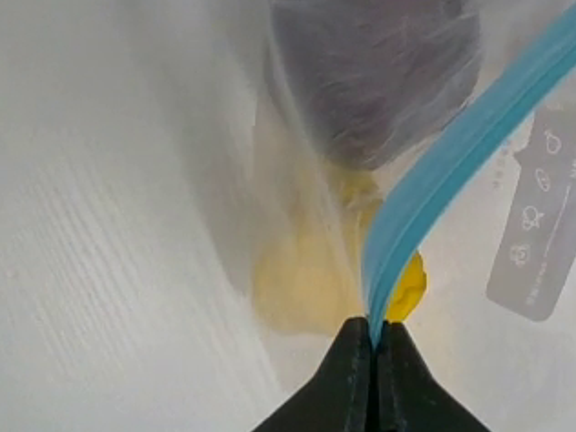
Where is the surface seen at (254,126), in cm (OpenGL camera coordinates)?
(-1.4, 3.9, -31.9)

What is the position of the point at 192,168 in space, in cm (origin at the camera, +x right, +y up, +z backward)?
(-4.1, 2.0, -32.0)

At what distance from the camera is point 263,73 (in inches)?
12.39

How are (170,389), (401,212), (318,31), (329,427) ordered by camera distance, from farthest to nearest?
1. (170,389)
2. (318,31)
3. (401,212)
4. (329,427)

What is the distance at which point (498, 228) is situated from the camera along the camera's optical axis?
335 millimetres

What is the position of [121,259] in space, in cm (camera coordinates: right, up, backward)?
(-7.2, -2.0, -32.5)

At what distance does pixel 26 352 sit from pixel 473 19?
247 mm

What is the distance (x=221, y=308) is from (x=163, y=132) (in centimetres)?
8.3

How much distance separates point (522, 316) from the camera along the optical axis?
1.133 ft

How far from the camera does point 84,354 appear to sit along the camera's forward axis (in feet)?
1.090

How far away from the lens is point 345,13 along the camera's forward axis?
0.963 ft

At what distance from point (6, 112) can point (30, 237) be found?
53mm

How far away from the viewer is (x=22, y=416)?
0.335m

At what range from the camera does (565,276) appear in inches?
13.50

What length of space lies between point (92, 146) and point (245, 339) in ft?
0.357

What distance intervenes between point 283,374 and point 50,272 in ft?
0.374

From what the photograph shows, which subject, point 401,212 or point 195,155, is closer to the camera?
point 401,212

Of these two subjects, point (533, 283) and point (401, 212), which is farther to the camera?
point (533, 283)

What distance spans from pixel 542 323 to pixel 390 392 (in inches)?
10.76

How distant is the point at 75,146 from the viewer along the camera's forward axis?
31.5 cm

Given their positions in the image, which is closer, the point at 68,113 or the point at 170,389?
the point at 68,113

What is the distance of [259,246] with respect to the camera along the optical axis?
32.9cm

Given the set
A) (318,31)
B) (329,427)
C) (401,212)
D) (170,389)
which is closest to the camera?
(329,427)
